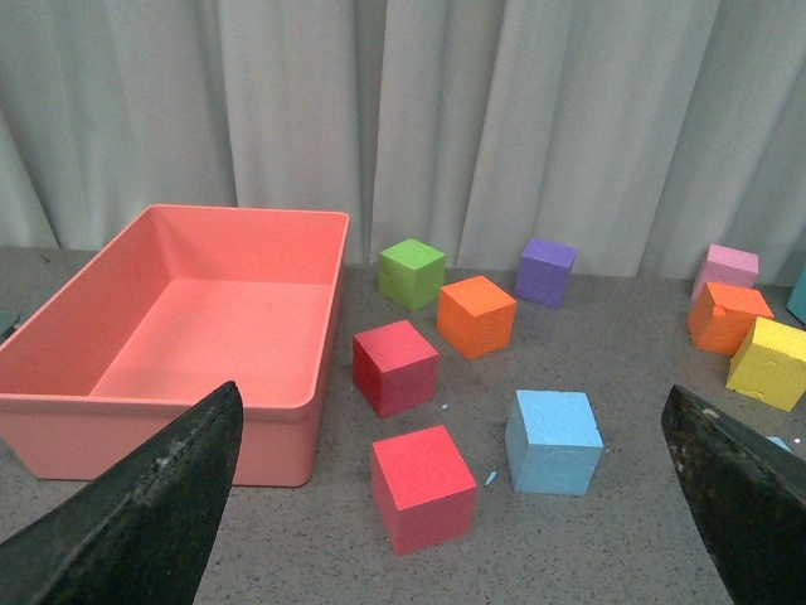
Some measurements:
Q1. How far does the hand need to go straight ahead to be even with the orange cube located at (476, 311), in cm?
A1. Approx. 38.5 cm

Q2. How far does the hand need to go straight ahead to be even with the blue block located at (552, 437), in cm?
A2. Approx. 20.8 cm

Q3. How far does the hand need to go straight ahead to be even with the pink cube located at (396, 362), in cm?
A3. Approx. 29.5 cm

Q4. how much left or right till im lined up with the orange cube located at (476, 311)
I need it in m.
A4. 0.070 m to the right

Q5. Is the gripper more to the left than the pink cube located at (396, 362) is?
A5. No

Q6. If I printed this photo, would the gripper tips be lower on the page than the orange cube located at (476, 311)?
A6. Yes

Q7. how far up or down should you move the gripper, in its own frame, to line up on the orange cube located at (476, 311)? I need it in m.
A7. 0.203 m down

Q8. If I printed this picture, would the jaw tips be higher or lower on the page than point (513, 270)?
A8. Lower

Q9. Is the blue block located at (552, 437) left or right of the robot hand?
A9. Right

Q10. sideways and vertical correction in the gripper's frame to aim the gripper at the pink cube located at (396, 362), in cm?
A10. 1.5 cm to the left; 20.4 cm down

